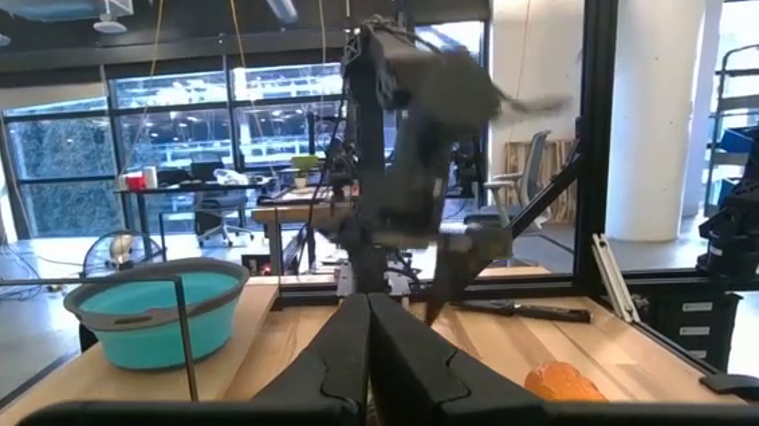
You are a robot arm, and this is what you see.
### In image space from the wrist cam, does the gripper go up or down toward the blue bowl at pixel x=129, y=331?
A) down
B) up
A) down

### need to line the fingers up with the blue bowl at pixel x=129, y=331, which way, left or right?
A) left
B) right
A) left

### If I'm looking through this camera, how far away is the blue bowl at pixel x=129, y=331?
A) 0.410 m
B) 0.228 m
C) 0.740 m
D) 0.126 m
A) 0.410 m

